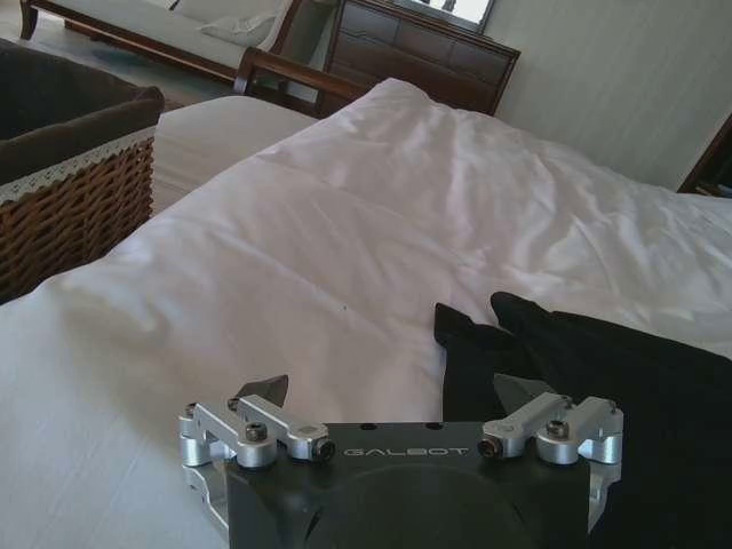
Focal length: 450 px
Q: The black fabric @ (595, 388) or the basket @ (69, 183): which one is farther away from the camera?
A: the basket
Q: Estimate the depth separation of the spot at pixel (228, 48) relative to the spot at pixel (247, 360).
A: around 2462 millimeters
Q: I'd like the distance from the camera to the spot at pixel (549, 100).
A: around 3220 millimeters
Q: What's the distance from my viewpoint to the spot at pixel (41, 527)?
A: around 139 millimeters
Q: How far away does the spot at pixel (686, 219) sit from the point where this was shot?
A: around 1173 millimeters
